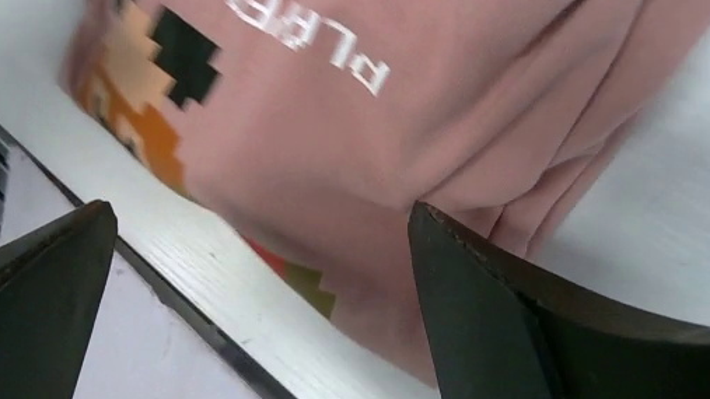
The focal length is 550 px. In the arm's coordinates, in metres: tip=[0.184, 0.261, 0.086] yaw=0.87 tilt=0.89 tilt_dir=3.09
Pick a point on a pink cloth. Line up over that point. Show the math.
Pink cloth: at (360, 13)
Going straight down, the gripper lands at: (336, 185)
Offset right in the picture ≈ 0.007 m
Offset up in the picture ≈ 0.055 m
Picture right, in the arm's axes = (cos(yaw), sin(yaw)) = (cos(0.87), sin(0.87)) = (0.645, 0.764)
Picture up, in the arm's axes = (-sin(yaw), cos(yaw)) = (-0.764, 0.645)
Move = offset right × picture right + offset up × picture up = 0.007 × (0.645, 0.764) + 0.055 × (-0.764, 0.645) = (-0.038, 0.041) m
Target = tip + move = (0.184, 0.261) + (-0.038, 0.041) = (0.146, 0.302) m
Length of the move = √((-0.038)² + 0.041²) = 0.056 m
Lined up already (within 0.02 m)? 0.056 ≥ 0.02, so no
